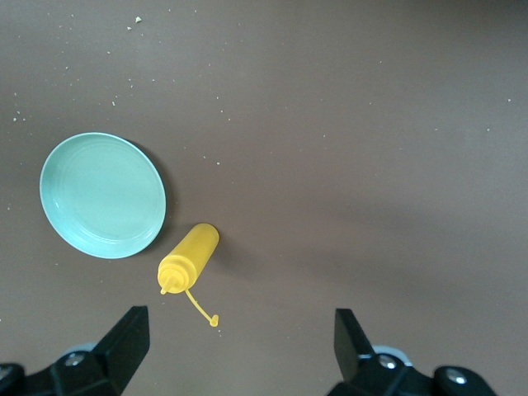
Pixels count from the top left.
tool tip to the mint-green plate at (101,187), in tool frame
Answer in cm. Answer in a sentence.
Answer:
In the end effector's own frame, reaching the mint-green plate takes a move of 24.5 centimeters to the left, 3.9 centimeters up and 34.6 centimeters forward.
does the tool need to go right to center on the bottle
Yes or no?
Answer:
No
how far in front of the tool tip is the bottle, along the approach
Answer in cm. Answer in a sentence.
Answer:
The forward distance from the fingertips along the gripper's axis to the bottle is 20.6 centimeters.
